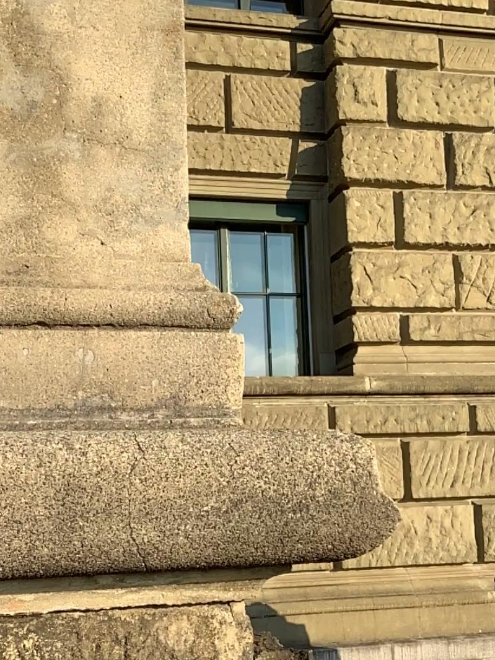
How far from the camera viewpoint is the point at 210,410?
113cm

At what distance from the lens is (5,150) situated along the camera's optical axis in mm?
1198

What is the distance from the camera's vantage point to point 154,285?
46.2 inches

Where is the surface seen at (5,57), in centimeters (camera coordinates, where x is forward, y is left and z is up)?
(121, 29, 32)

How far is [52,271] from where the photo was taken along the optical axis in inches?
45.7

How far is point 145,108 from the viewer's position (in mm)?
1233

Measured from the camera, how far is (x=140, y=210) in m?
1.22

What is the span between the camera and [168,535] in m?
0.98

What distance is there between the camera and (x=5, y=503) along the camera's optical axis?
0.94m

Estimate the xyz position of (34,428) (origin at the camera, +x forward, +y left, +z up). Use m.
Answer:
(1.04, 0.23, -0.10)

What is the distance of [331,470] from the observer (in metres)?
1.00

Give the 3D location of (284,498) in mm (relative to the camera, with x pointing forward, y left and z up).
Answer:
(989, -38, -170)
